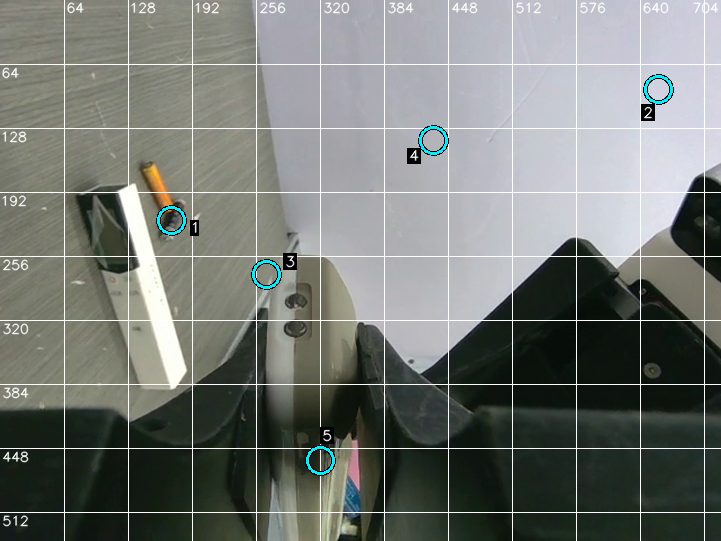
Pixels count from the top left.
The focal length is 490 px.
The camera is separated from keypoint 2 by 657 mm.
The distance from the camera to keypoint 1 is 395 mm.
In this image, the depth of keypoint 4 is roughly 703 mm.
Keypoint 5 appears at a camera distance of 107 mm.
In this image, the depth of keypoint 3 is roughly 654 mm.
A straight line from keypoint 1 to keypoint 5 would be 335 mm long.
